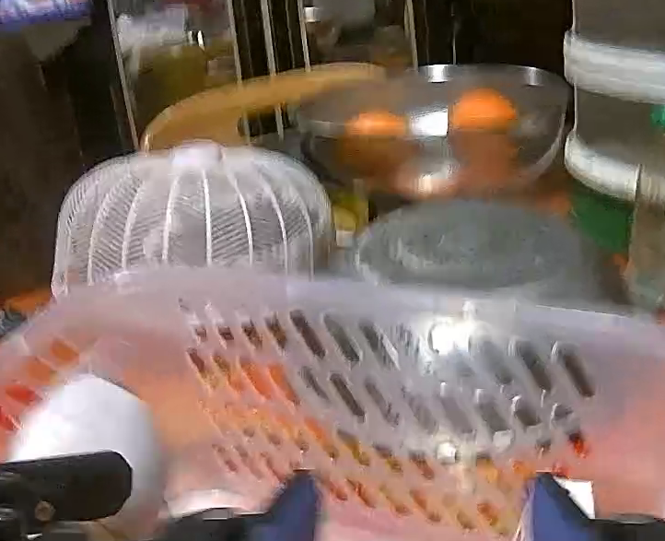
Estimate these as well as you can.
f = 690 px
Input: Checking: how far is the spot at (567,201) from my camera right now? Report lengths in cm. Digits only.
Output: 65.0
Input: distance from the spot at (127,122) to the spot at (326,291)? Report lengths in cm. Digits only.
Output: 94.1
Input: Depth difference? the spot at (484,106) vs. the spot at (405,441). Report lengths in cm. Digits only.
Output: 44.4
Input: How far away does the spot at (326,291) sit from the point where this was shot? Report lengths in cm. Digits only.
Output: 28.1
Input: please estimate depth for the spot at (239,33)
Report lengths in cm. Digits only.
Output: 112.4
Input: Which sits further from the lens, the spot at (169,121) or the spot at (127,122)?
Output: spot at (127,122)
Input: How far is the spot at (169,121) located from the spot at (405,441)? Report lengths in cm. Digits only.
Output: 66.4
